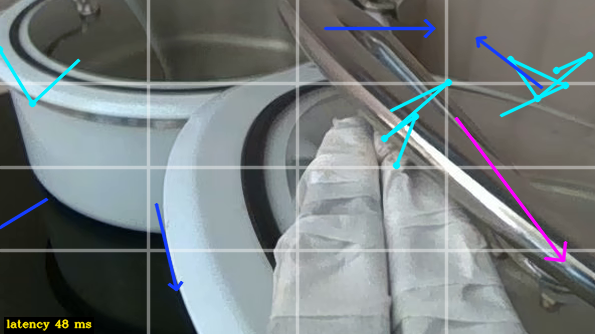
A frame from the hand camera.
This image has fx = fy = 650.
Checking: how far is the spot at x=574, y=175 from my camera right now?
The spot at x=574, y=175 sits about 36.6 centimetres away.
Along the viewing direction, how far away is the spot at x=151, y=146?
Approximately 45.7 centimetres.
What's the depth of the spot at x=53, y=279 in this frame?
47.9 centimetres, roughly.
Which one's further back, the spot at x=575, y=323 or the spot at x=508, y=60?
Looks like the spot at x=508, y=60.
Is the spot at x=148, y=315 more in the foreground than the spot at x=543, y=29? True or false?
True
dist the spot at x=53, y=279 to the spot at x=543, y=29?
Looks like 42.7 centimetres.
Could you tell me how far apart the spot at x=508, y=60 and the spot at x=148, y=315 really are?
Roughly 36.5 centimetres.
